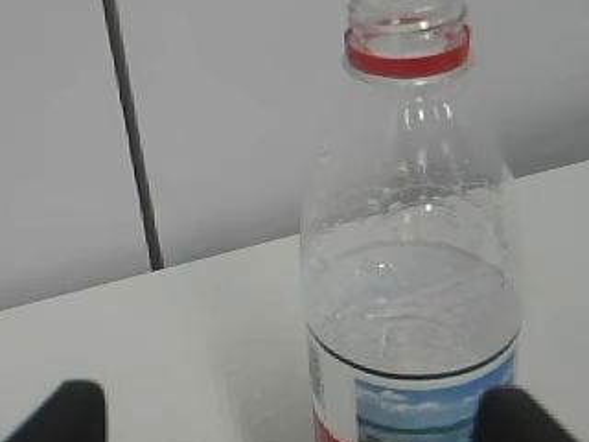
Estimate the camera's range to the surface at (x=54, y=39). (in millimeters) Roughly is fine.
463 mm
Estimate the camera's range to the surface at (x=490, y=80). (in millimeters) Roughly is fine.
571 mm
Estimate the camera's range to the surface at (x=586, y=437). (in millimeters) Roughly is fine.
391 mm
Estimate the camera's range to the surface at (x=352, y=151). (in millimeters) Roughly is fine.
244 mm
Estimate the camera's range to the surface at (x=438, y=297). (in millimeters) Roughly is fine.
245 mm
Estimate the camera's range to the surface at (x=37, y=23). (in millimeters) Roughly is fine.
456 mm
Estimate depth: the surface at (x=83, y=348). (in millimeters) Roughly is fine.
472 mm
